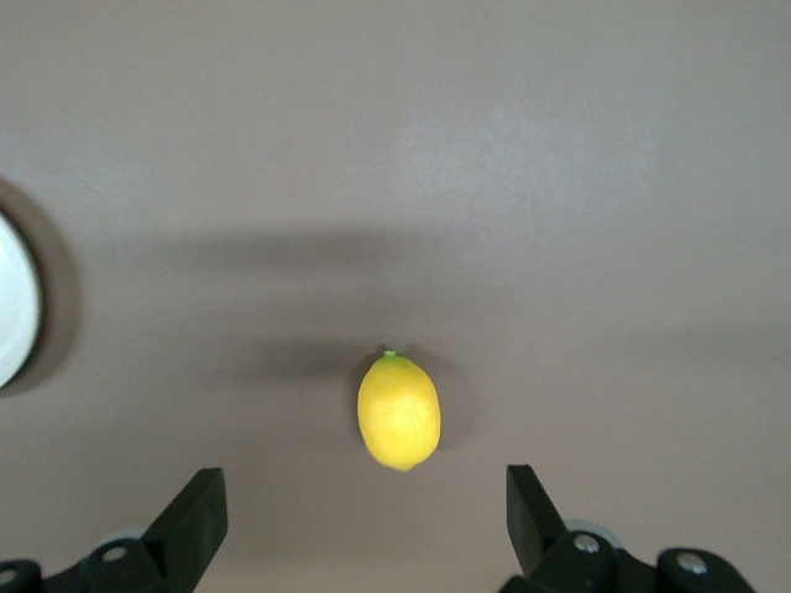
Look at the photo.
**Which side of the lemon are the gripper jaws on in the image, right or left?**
Left

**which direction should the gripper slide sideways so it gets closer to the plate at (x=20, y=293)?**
Left

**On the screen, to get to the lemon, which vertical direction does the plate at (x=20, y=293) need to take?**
Down

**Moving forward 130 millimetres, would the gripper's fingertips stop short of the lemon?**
Yes

